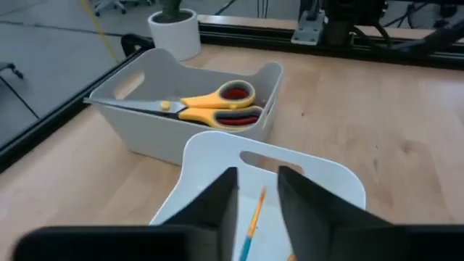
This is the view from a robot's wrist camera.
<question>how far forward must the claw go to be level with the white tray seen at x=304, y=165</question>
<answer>Approx. 6.8 cm.</answer>
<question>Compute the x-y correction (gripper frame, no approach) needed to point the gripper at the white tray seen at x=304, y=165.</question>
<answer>Right by 4.5 cm, then down by 3.2 cm.</answer>
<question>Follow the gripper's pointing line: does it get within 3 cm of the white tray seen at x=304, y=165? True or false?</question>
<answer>false</answer>
